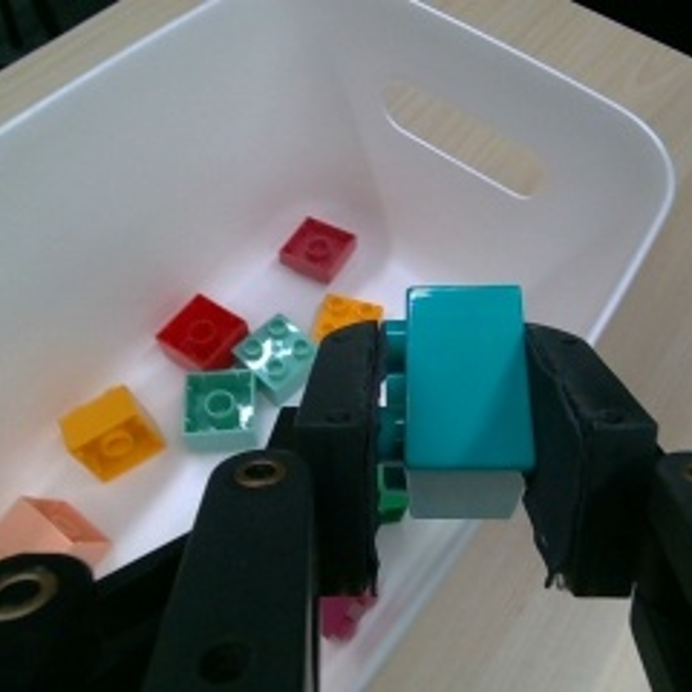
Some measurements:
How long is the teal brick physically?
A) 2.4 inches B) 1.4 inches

B)

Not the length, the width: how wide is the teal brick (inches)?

0.7 inches

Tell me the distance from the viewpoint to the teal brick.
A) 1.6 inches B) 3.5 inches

B)

